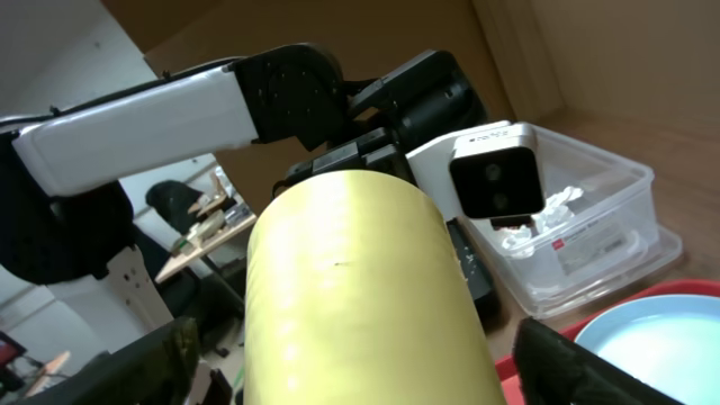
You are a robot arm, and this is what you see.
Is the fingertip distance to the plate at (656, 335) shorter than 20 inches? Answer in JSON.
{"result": true}
